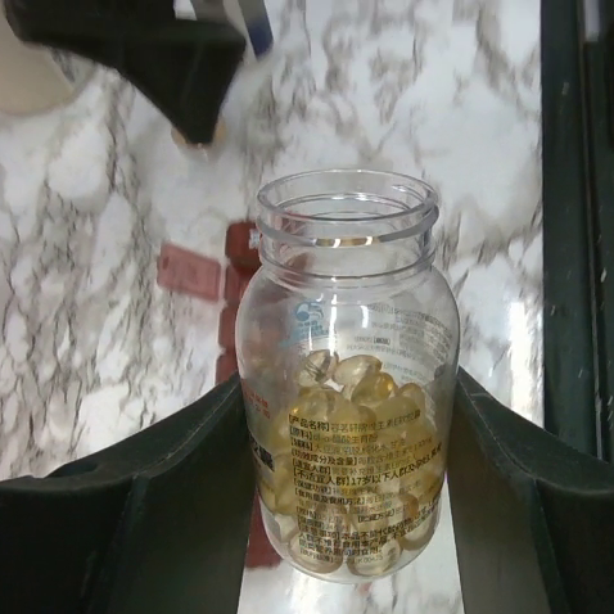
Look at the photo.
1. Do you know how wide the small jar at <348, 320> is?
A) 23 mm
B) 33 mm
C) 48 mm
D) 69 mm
C
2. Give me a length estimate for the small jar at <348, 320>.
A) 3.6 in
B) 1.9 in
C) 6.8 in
A
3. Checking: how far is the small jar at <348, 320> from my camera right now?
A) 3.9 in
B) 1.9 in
A
